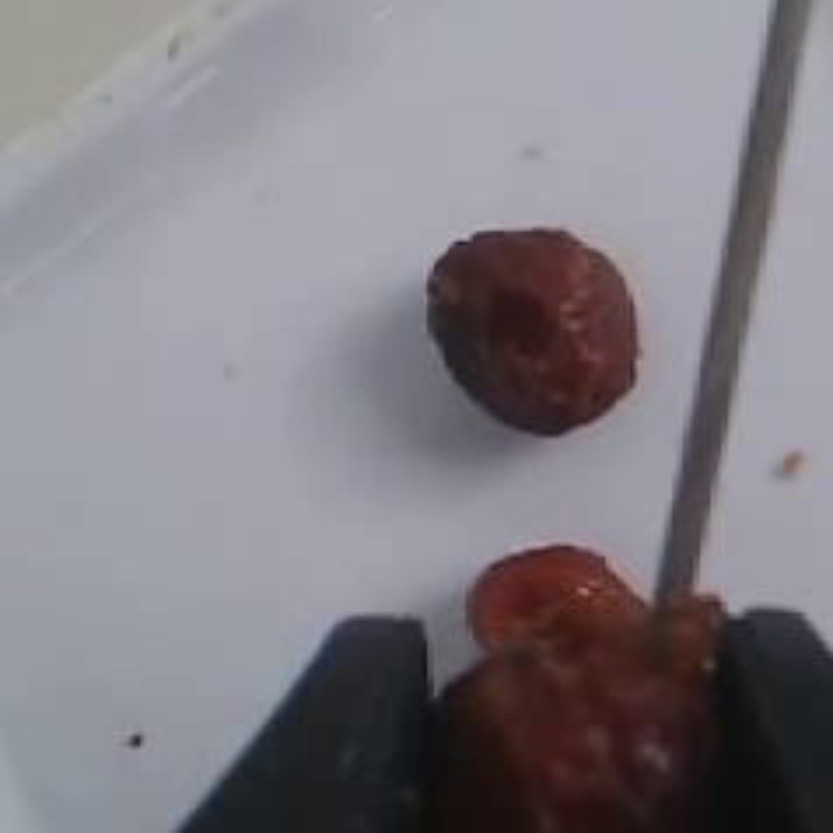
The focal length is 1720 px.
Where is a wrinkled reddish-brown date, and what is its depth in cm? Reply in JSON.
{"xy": [572, 796], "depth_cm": 10.3}
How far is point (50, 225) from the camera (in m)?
0.241
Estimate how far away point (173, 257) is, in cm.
23.8
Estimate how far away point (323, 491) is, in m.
0.232
